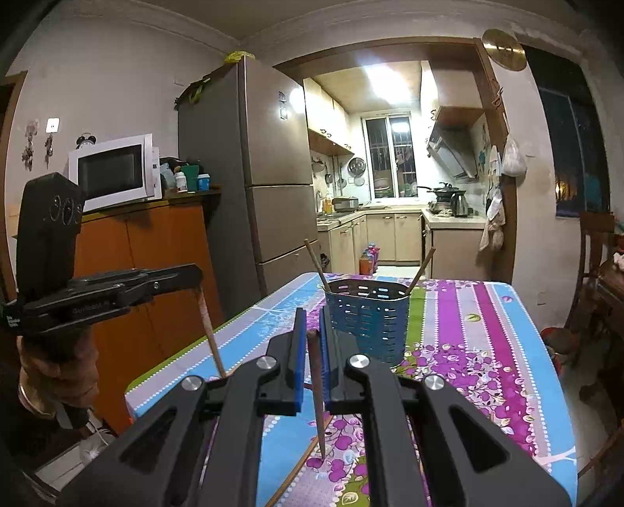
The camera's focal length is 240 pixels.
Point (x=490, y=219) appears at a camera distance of 1.257 meters.
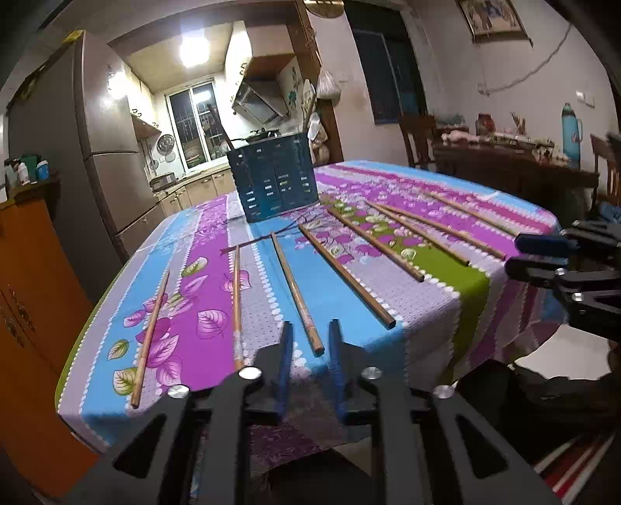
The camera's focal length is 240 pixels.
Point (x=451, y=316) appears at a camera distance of 0.168 meters.
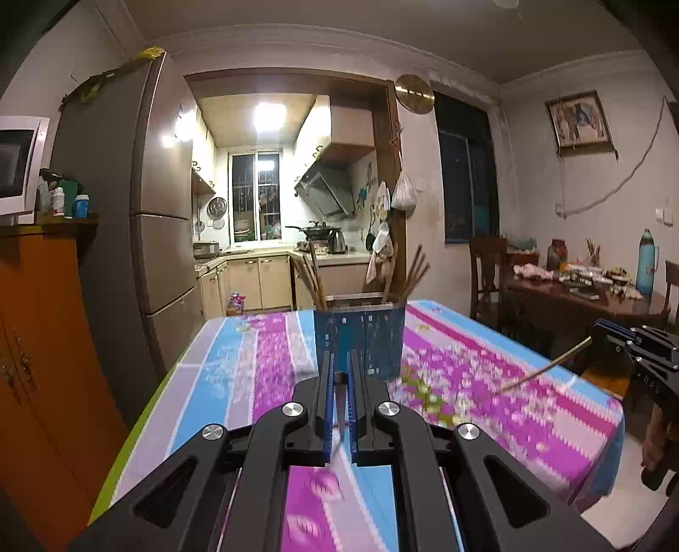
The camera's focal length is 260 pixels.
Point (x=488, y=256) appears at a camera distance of 1.928 meters.
